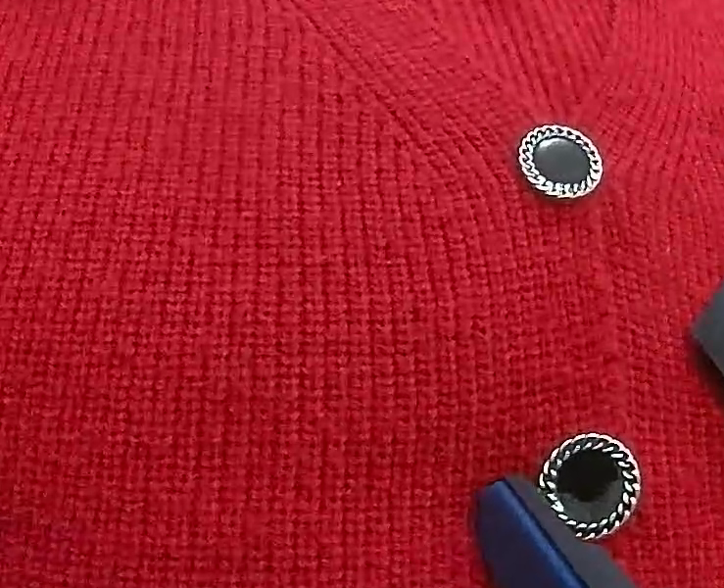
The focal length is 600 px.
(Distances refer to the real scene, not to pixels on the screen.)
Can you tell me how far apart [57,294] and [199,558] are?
2.20 inches

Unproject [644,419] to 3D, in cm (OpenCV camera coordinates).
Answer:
(6.1, 2.5, 11.5)

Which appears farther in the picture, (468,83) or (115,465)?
(468,83)

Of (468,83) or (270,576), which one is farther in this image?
(468,83)

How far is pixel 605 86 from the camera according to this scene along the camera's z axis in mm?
155

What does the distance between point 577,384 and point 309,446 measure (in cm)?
5.5

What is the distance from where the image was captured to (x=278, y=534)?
0.310 ft

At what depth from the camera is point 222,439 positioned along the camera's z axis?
3.91 inches

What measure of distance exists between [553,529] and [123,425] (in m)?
0.075

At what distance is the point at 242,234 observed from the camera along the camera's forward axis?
0.116 m

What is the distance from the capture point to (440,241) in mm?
123

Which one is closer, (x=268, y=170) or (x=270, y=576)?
(x=270, y=576)

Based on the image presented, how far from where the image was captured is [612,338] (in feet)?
0.398

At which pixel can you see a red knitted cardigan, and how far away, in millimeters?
(187, 259), 111 millimeters

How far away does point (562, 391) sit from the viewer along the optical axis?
0.114m

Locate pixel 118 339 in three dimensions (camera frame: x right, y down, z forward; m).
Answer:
(-0.044, 0.008, 0.102)

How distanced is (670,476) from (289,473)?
80 mm

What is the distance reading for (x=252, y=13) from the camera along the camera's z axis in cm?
14.3
